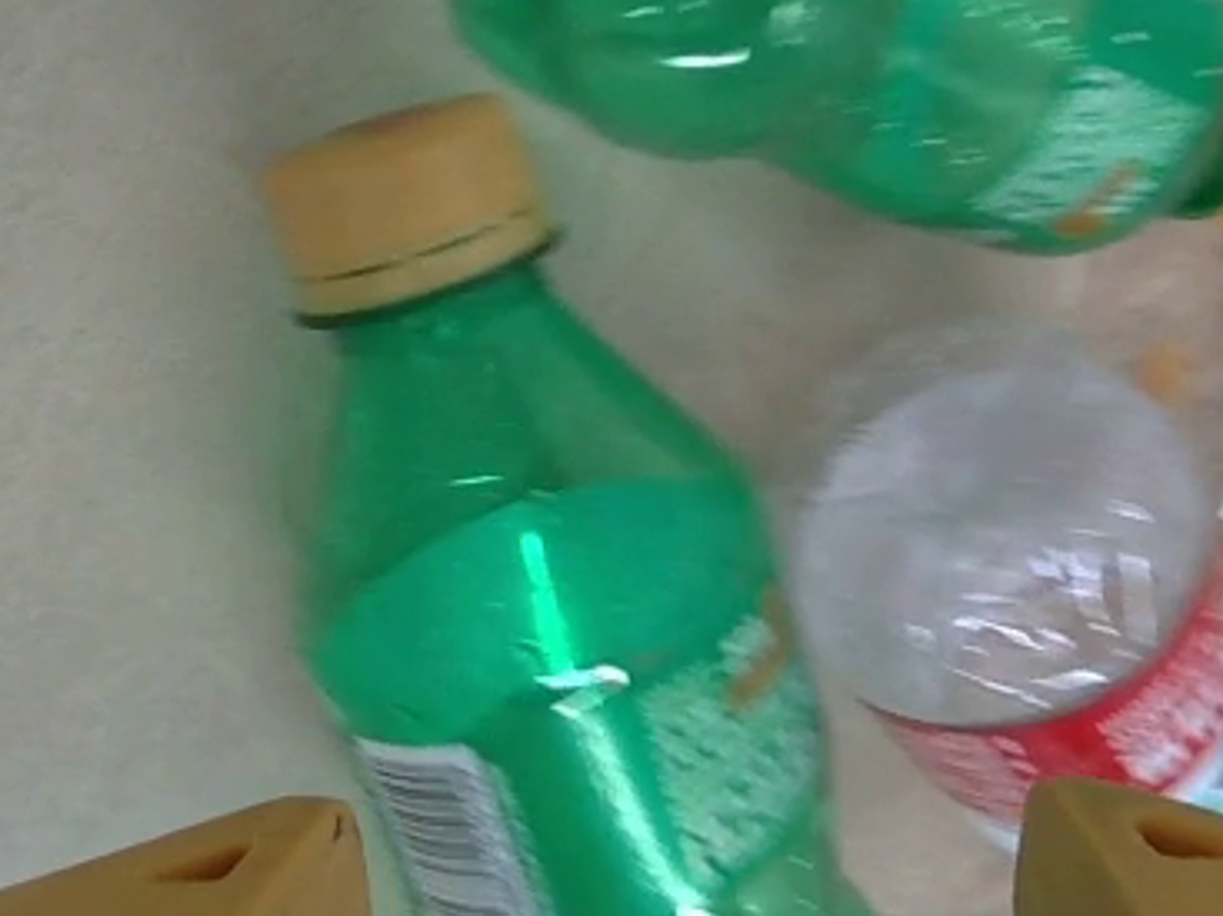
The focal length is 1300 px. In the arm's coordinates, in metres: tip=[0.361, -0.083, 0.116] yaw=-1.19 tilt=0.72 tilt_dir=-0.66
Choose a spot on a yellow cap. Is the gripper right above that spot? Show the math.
Yellow cap: pixel (411, 201)
Going straight down, the gripper lands at: (337, 623)
Offset right in the image ~ 0.007 m
Offset up in the image ~ 0.047 m
Image right, in the arm's axes = (cos(yaw), sin(yaw)) = (cos(-1.19), sin(-1.19)) = (0.372, -0.928)
Image up, in the arm's axes = (-sin(yaw), cos(yaw)) = (0.928, 0.372)
Move = offset right * image right + offset up * image up = 0.007 * (0.372, -0.928) + 0.047 * (0.928, 0.372) = (0.046, 0.011) m
Goal = tip + move = (0.361, -0.083) + (0.046, 0.011) = (0.407, -0.072) m
Distance to move = sqrt(0.046**2 + 0.011**2) = 0.047 m
Lined up (within 0.02 m)? 0.047 >= 0.02, so no
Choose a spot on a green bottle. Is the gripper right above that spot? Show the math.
Green bottle: pixel (554, 657)
Going straight down, the gripper lands at: (337, 623)
Offset right in the image ~ 0.018 m
Offset up in the image ~ -0.002 m
Image right, in the arm's axes = (cos(yaw), sin(yaw)) = (cos(-1.19), sin(-1.19)) = (0.372, -0.928)
Image up, in the arm's axes = (-sin(yaw), cos(yaw)) = (0.928, 0.372)
Move = offset right * image right + offset up * image up = 0.018 * (0.372, -0.928) + (-0.002) * (0.928, 0.372) = (0.005, -0.017) m
Goal = tip + move = (0.361, -0.083) + (0.005, -0.017) = (0.366, -0.100) m
Distance to move = sqrt(0.005**2 + (-0.017)**2) = 0.018 m
Lined up (within 0.02 m)? 0.018 < 0.02, so yes
